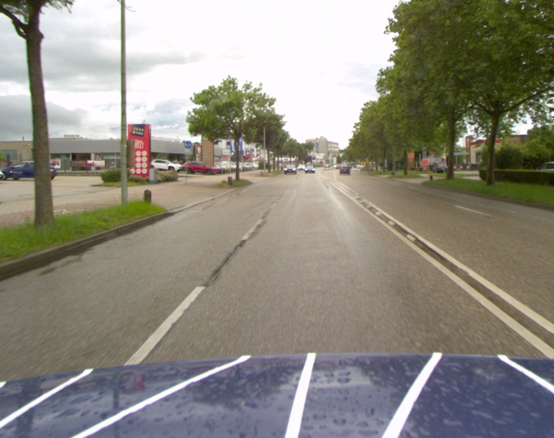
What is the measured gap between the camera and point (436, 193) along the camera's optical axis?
71.2 feet

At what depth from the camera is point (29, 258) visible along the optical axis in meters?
7.17

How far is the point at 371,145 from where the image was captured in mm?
57637

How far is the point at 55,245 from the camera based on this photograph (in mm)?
7952

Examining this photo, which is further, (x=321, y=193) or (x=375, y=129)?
(x=375, y=129)

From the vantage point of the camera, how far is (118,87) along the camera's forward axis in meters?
11.5

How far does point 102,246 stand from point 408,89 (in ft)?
54.7

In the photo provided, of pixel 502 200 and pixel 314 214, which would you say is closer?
pixel 314 214

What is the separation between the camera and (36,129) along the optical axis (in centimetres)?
797

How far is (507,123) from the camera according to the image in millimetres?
30537

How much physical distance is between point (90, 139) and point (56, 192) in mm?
30167

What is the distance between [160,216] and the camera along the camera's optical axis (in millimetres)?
12529

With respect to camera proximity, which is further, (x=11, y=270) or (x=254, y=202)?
(x=254, y=202)

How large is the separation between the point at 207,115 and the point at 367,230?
19901 mm

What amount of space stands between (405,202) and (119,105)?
461 inches

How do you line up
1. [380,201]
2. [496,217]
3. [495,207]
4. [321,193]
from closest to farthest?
[496,217]
[495,207]
[380,201]
[321,193]

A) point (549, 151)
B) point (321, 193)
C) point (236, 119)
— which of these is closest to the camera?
point (321, 193)

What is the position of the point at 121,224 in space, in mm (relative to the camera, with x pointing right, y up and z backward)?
(-4080, -79, -10561)

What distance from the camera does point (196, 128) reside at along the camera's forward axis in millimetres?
26912

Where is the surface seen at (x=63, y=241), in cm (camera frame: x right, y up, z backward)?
(-431, -39, -825)

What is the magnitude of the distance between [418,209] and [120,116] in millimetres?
10587

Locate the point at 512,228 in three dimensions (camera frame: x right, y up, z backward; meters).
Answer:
(6.30, -0.27, -9.47)

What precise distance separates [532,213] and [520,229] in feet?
15.0
